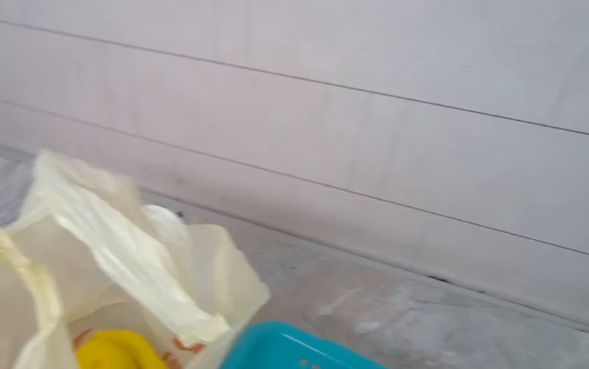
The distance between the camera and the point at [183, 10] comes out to 0.514 meters.
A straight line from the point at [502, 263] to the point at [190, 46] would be 0.431 meters long.
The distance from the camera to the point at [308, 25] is 0.493 meters.
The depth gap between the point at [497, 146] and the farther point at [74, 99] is 0.100 meters.
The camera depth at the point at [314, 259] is 0.598 meters.
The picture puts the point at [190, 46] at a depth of 0.534 meters.
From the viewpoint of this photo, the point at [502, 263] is 0.598 meters away.
